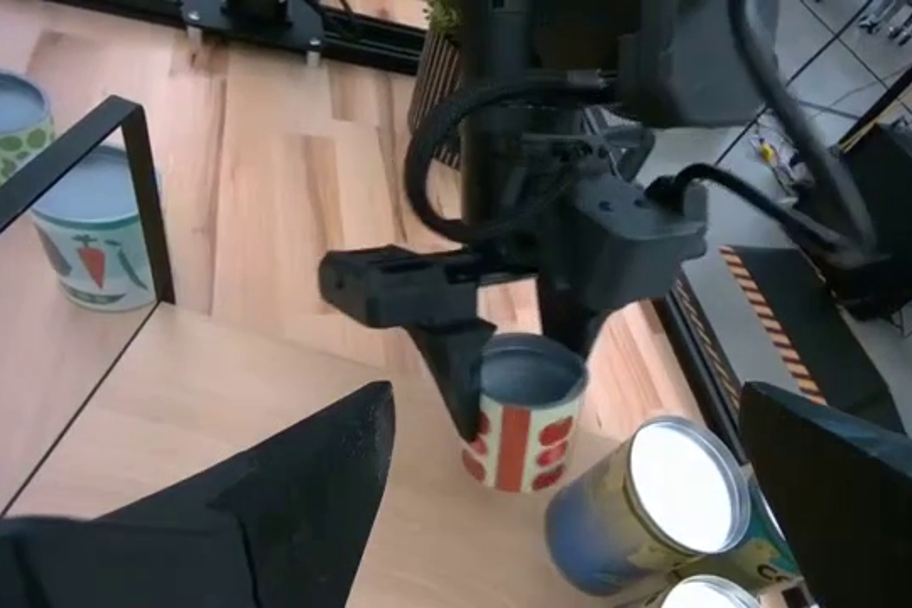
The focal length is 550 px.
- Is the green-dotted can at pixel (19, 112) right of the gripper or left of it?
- left
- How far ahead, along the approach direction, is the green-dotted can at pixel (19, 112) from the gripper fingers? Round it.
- about 11 inches
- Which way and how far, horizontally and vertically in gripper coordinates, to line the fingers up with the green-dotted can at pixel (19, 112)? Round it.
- left 13 inches; up 2 inches
